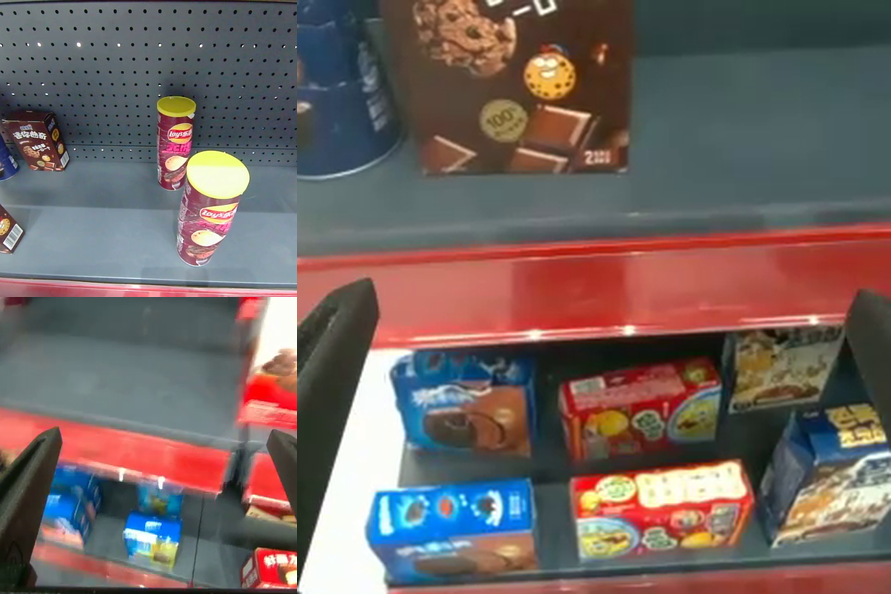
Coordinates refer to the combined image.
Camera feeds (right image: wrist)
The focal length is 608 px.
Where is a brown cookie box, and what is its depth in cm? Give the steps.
Pixel: (509, 84)
Edges: (394, 87), (630, 87)
Span in pixels = 630 − 394 = 236 px
Physical span ≈ 9.1 cm
Distance = focal length × physical span / span in pixels = 608 × 9.1 / 236 = 23.4 cm
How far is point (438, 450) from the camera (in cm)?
60.0
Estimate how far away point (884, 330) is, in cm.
11.2
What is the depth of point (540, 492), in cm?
56.7
